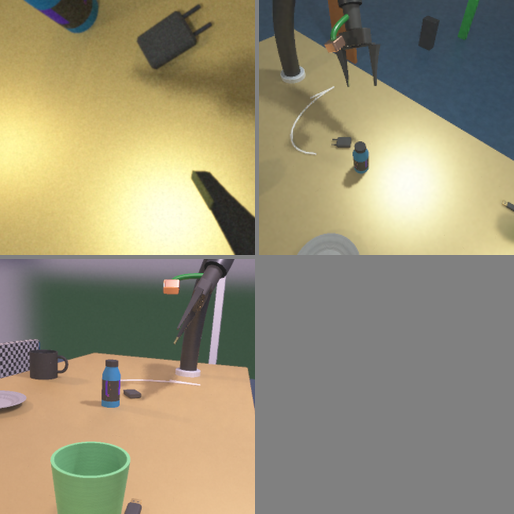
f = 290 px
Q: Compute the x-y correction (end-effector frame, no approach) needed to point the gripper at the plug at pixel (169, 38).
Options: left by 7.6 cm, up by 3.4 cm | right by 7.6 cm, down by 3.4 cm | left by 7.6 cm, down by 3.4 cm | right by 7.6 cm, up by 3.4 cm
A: right by 7.6 cm, up by 3.4 cm
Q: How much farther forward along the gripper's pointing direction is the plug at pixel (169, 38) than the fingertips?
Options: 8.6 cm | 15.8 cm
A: 15.8 cm
